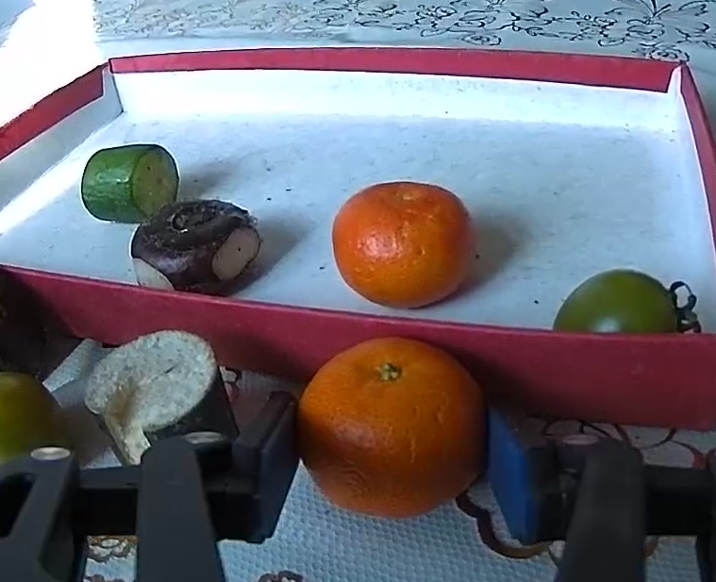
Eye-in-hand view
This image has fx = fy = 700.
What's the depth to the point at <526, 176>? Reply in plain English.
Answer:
The point at <526, 176> has a depth from the camera of 0.276 meters.
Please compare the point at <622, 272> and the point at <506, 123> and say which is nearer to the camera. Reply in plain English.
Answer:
Measured from the camera, the closer of the point at <622, 272> and the point at <506, 123> is the point at <622, 272>.
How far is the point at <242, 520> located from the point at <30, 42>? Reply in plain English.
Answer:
Going straight from the point at <242, 520> to the point at <30, 42> covers 0.622 meters.
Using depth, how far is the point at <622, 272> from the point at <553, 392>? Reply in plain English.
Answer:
From the point at <622, 272> to the point at <553, 392> it is 0.036 meters.
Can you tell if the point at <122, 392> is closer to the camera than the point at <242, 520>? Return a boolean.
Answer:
false
